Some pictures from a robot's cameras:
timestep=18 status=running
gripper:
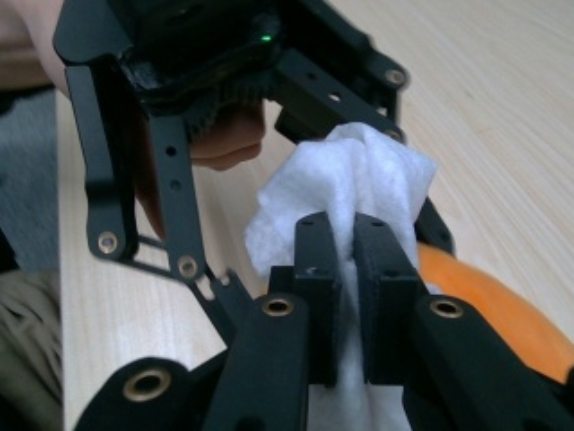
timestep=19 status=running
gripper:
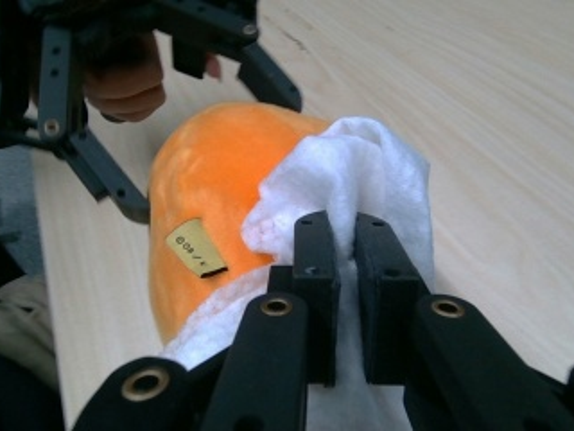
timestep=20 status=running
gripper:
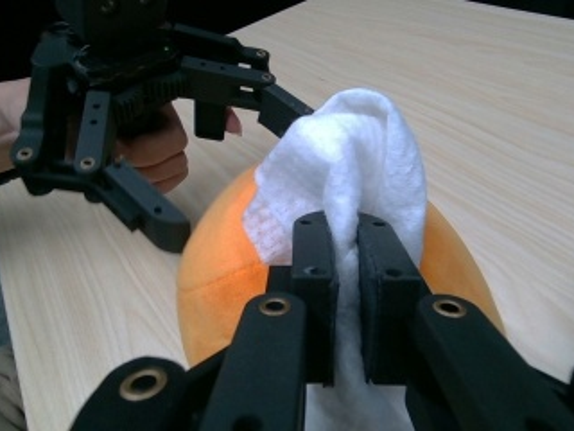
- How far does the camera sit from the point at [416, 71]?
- 39.9 cm
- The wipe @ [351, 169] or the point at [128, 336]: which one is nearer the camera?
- The wipe @ [351, 169]
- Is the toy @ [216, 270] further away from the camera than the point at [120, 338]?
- No
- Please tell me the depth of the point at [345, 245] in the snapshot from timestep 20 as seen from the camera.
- 9.5 cm
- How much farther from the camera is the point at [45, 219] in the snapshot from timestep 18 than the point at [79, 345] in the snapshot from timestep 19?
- 84.9 cm
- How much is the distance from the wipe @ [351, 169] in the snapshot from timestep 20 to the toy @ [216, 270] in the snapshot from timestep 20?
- 4.5 cm
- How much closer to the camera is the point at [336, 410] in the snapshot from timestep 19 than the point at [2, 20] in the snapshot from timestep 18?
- 9.1 cm
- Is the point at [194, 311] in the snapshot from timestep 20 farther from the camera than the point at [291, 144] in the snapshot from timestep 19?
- No
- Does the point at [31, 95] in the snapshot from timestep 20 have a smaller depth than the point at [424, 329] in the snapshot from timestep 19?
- No
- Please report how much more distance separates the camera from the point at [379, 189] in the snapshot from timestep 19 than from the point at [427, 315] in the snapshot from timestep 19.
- 5.7 cm
